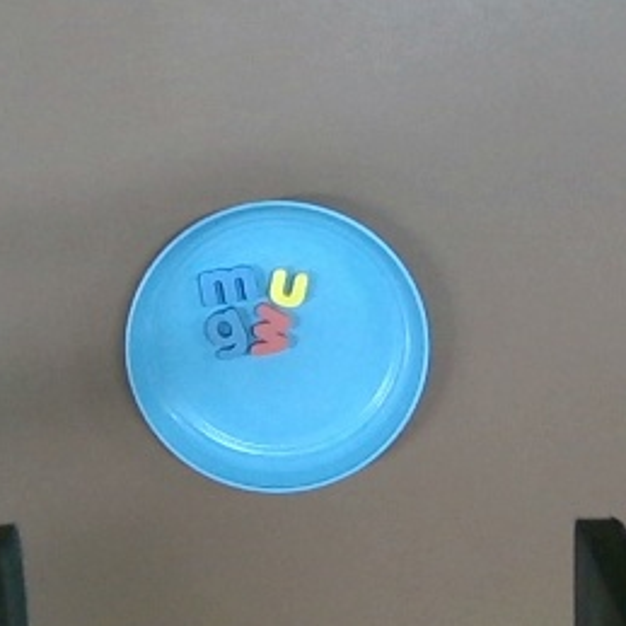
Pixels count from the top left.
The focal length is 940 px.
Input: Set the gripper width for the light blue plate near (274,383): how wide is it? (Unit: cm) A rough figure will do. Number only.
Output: 20
